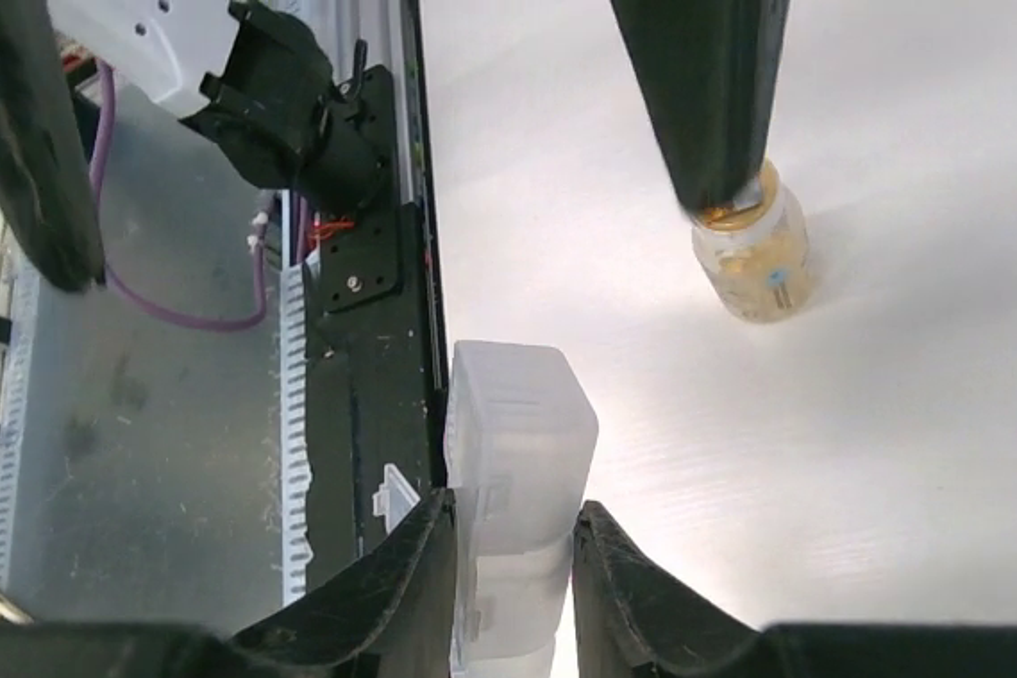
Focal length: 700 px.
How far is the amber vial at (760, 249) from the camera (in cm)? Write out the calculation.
Real size ≈ 4.7 cm
Edge pixels: (711, 281), (803, 222)
Size in pixels = √((803 − 711)² + (281 − 222)²) = 109 px
Depth = focal length × real size ÷ size in pixels = 700 × 4.7 ÷ 109 = 30.2 cm
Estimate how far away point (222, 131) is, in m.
0.410
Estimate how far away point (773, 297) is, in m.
0.340
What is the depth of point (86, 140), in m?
0.722
